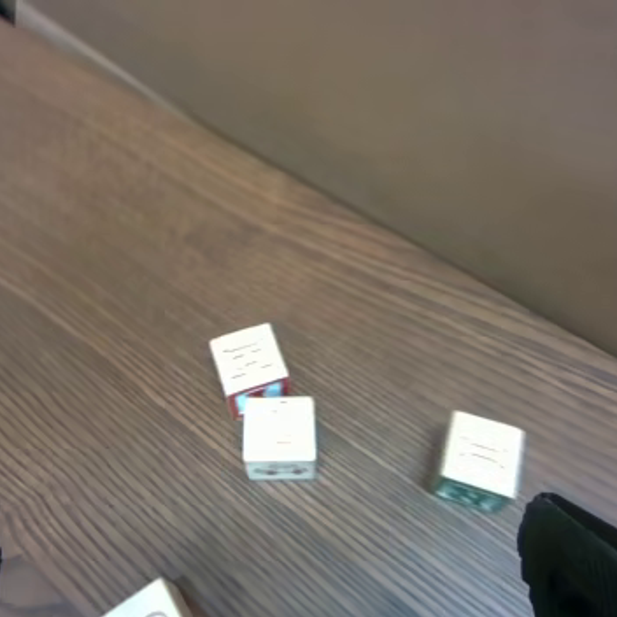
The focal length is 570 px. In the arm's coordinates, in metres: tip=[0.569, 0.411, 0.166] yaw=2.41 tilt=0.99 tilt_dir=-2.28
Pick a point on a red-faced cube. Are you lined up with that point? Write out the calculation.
Red-faced cube: at (251, 368)
Where the gripper would land if it went straight down: (284, 611)
Offset right in the picture: about -0.015 m
Offset up in the picture: about 0.097 m
Picture right, in the arm's axes = (cos(yaw), sin(yaw)) = (cos(2.41), sin(2.41)) = (-0.744, 0.668)
Picture up, in the arm's axes = (-sin(yaw), cos(yaw)) = (-0.668, -0.744)
Move = offset right * picture right + offset up * picture up = -0.015 * (-0.744, 0.668) + 0.097 * (-0.668, -0.744) = (-0.054, -0.082) m
Target = tip + move = (0.569, 0.411) + (-0.054, -0.082) = (0.515, 0.329) m
Length of the move = sqrt((-0.054)^2 + (-0.082)^2) = 0.098 m
Lined up (within 0.02 m)? 0.098 >= 0.02, so no
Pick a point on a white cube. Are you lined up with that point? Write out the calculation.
White cube: at (279, 426)
Where the gripper would land if it went straight down: (284, 611)
Offset right in the picture: about -0.001 m
Offset up in the picture: about 0.069 m
Picture right, in the arm's axes = (cos(yaw), sin(yaw)) = (cos(2.41), sin(2.41)) = (-0.744, 0.668)
Picture up, in the arm's axes = (-sin(yaw), cos(yaw)) = (-0.668, -0.744)
Move = offset right * picture right + offset up * picture up = -0.001 * (-0.744, 0.668) + 0.069 * (-0.668, -0.744) = (-0.045, -0.052) m
Target = tip + move = (0.569, 0.411) + (-0.045, -0.052) = (0.524, 0.359) m
Length of the move = sqrt((-0.045)^2 + (-0.052)^2) = 0.069 m
Lined up (within 0.02 m)? 0.069 >= 0.02, so no
